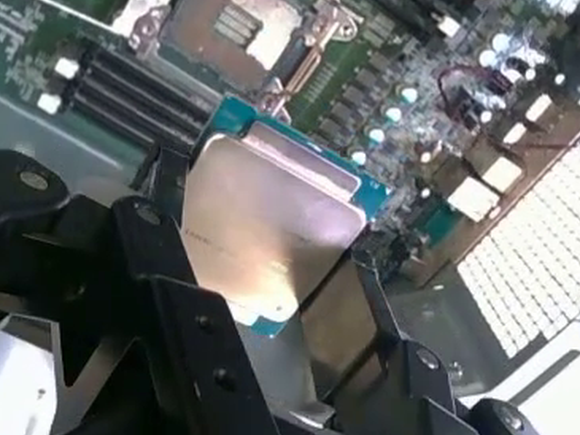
[request] Tell me which of the cpu at (270, 232) and the spot at pixel (366, 405) is more distant from the lens.
[reply] The cpu at (270, 232)
[request] How far off is the cpu at (270, 232) from the spot at pixel (366, 405), in centimeters? Roughly is fine.
[reply] Roughly 5 centimeters
[request] distance from camera to the spot at pixel (194, 169), in centimeters? Roughly is fine.
[reply] Roughly 13 centimeters
[request] If you stretched a string from the spot at pixel (169, 411) straight to the spot at pixel (137, 251), how long would it be, in centimeters? Roughly is fine.
[reply] Roughly 3 centimeters
